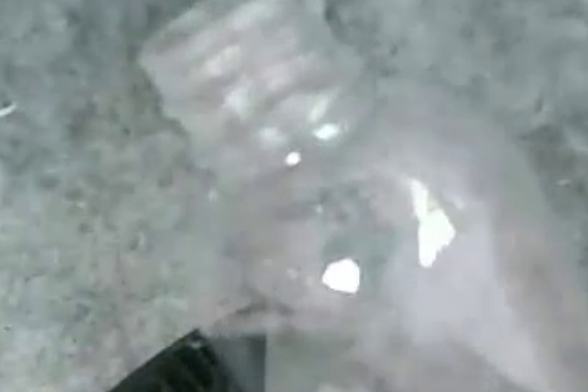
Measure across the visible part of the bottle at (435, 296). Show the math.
True size ~ 4.9 cm
Edges: (265, 377), (558, 238)
Apparent size = sqrt((558 - 265)**2 + (377 - 238)**2) = 324 px
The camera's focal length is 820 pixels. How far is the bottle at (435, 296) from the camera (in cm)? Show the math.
Depth = focal length * true size / apparent size = 820 * 4.9 / 324 = 12.4 cm
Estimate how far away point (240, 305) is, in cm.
12.3
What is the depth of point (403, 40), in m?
0.116
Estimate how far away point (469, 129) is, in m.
0.120
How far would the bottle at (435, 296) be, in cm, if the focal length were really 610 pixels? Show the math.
Depth = focal length * true size / apparent size = 610 * 4.9 / 324 = 9.2 cm
